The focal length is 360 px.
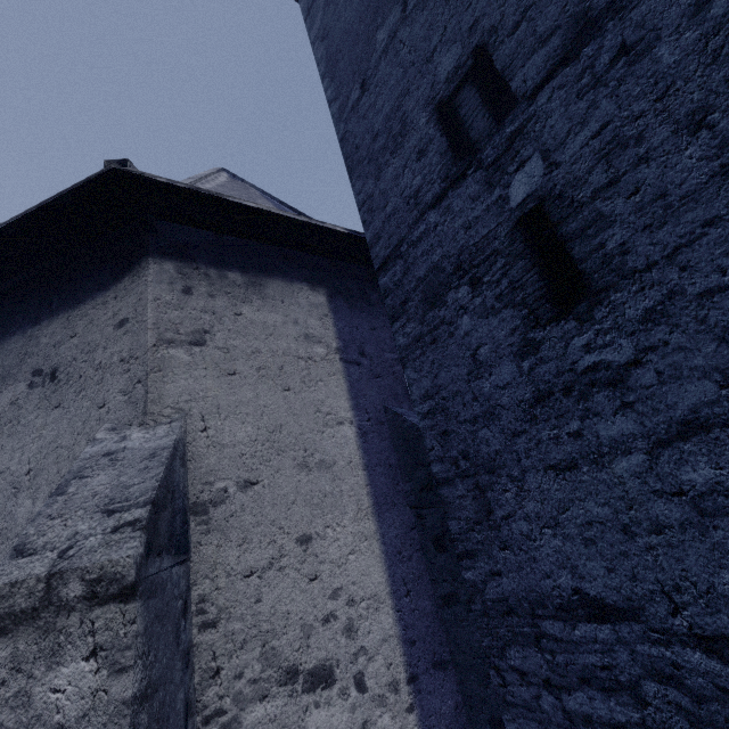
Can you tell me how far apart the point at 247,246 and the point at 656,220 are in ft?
12.9

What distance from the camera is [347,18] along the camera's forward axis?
16.5ft

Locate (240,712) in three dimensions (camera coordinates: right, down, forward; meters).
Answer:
(-0.87, 2.46, 2.57)

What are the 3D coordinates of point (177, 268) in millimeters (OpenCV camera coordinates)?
(-1958, -1006, 3809)

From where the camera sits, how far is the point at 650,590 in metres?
2.00

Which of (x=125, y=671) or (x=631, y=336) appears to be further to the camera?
(x=631, y=336)

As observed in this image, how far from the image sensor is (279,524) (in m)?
3.25

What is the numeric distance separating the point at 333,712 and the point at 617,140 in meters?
4.51

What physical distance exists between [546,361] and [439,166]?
7.08 feet

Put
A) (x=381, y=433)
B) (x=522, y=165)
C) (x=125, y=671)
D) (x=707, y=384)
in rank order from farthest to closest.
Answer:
1. (x=381, y=433)
2. (x=522, y=165)
3. (x=707, y=384)
4. (x=125, y=671)

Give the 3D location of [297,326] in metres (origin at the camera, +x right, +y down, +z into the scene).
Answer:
(-0.79, -0.45, 4.31)

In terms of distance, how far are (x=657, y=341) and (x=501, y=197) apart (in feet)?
5.14

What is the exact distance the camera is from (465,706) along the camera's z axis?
3.40 meters

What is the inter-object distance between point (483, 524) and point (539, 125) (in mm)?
3039

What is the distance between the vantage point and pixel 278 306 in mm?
4281

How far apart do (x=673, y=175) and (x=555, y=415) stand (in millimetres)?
1507

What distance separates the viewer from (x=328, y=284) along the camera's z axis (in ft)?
16.0

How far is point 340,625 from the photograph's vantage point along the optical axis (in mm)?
3150

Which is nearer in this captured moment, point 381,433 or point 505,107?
point 505,107

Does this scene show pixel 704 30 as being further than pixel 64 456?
No

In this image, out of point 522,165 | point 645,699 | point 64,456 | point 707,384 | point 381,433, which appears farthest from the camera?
point 381,433

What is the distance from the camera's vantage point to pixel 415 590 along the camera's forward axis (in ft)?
12.0

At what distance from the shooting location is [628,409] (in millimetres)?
2123
